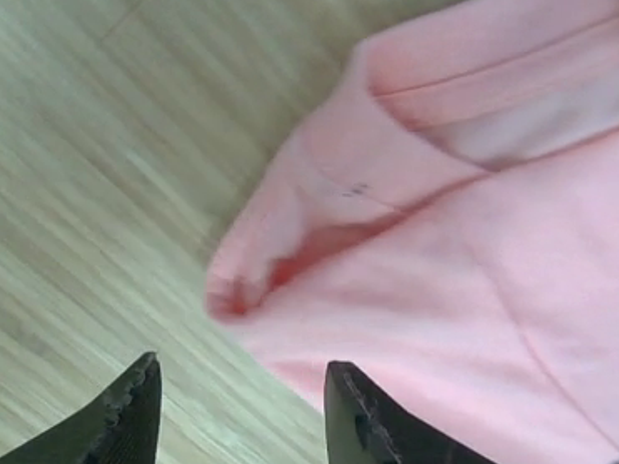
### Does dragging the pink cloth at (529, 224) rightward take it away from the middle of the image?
yes

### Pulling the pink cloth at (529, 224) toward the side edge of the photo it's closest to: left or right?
right

